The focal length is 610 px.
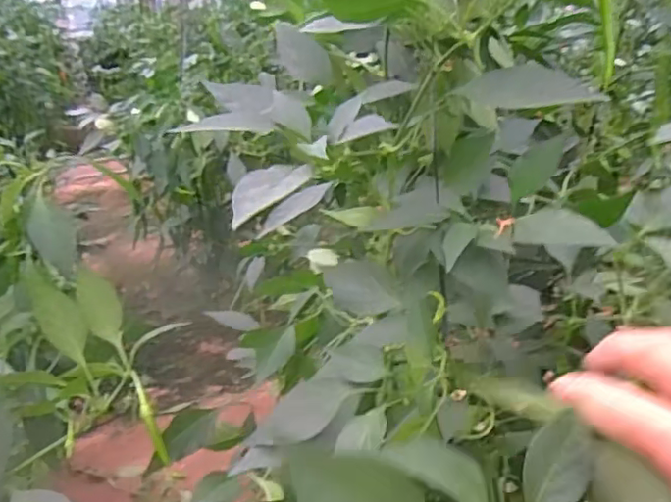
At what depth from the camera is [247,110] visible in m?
0.465

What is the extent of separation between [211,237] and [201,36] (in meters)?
0.563

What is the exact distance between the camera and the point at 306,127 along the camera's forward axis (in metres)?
0.418

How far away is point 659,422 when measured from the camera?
241 millimetres

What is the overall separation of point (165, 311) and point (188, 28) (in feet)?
3.264

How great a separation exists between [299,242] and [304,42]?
49.0 centimetres

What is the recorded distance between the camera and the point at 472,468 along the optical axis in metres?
0.257

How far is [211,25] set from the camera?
1.683m

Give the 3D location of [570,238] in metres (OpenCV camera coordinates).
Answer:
(0.133, -0.007, 0.344)

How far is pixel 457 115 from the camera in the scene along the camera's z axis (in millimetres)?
536

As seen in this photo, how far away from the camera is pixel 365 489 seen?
239 millimetres

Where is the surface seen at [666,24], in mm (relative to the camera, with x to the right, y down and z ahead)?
(384, -263, 701)

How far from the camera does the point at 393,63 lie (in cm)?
61.5

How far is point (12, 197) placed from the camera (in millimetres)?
503

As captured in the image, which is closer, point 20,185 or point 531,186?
point 531,186

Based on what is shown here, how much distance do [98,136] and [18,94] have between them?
105.8 centimetres

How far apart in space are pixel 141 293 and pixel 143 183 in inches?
25.65

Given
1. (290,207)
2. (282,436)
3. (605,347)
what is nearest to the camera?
(605,347)

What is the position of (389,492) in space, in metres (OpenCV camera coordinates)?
(0.022, 0.097, 0.243)

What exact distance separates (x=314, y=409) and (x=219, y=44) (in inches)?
59.43

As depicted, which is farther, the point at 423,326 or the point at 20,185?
the point at 20,185

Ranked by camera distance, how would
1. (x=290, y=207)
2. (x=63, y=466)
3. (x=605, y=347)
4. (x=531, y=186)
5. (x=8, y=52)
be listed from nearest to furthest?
1. (x=605, y=347)
2. (x=531, y=186)
3. (x=290, y=207)
4. (x=63, y=466)
5. (x=8, y=52)

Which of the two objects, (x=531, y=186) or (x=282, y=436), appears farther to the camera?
(x=531, y=186)
